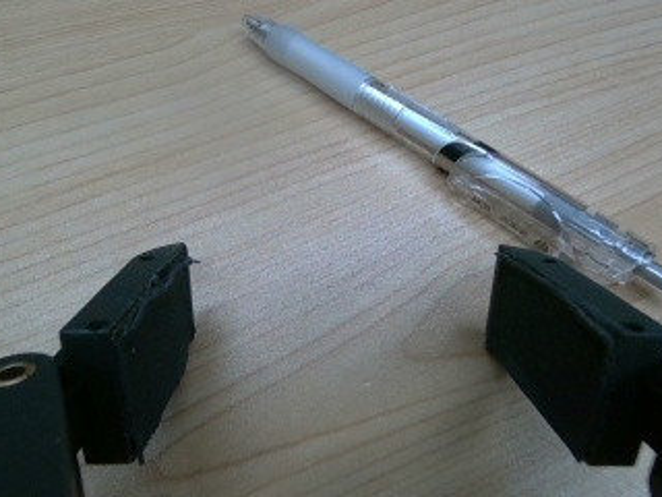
Q1. Distance of the pen located at x=468, y=168 from the lens, in centimetres? Number only.
A1. 12.4

Q2. How far into the scene is the spot at x=545, y=30, counting from the camera, in centimetres? Number only.
A2. 16.9

Q3. distance camera the spot at x=21, y=375
In centimetres, please. Number only.
A3. 5.9

Q4. The spot at x=400, y=375: less than 4cm from camera?
A4. nope

